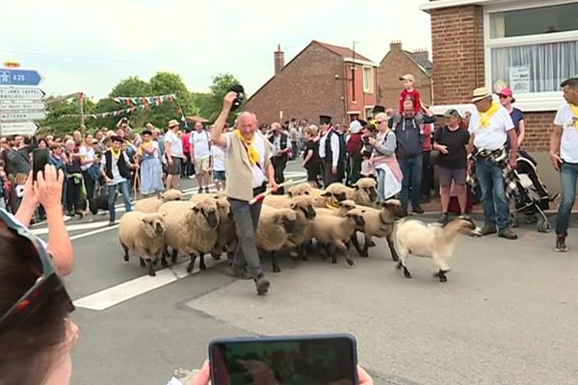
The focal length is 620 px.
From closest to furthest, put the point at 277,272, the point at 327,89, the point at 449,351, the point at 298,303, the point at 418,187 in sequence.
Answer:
the point at 449,351
the point at 298,303
the point at 277,272
the point at 418,187
the point at 327,89

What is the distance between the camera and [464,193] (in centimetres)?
1066

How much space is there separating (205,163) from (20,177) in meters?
5.57

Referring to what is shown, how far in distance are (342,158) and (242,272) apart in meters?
6.92

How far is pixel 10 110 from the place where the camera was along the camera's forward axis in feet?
44.7

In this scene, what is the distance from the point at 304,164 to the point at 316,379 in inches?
532

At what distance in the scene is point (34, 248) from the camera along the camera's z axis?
3.64 ft

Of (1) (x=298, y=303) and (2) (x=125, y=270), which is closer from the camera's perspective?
(1) (x=298, y=303)

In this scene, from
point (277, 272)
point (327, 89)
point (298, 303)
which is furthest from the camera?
point (327, 89)

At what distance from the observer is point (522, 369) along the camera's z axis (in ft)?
15.8

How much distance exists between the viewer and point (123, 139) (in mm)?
18375

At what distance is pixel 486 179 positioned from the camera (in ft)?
31.5

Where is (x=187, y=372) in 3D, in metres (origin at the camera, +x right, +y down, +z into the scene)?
(-0.77, 1.37, 4.74)

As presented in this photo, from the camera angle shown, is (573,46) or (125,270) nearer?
(125,270)

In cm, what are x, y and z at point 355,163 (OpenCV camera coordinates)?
(155, -68, 1446)

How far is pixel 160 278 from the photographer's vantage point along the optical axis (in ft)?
26.4

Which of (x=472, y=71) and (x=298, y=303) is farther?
(x=472, y=71)

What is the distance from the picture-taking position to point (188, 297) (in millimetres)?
7102

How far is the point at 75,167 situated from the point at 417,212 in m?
8.42

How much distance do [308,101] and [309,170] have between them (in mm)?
45597

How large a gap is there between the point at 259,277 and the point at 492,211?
4.44 metres

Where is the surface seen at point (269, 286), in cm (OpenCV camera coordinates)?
(-23, 108, 719)

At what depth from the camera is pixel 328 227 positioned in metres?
8.31
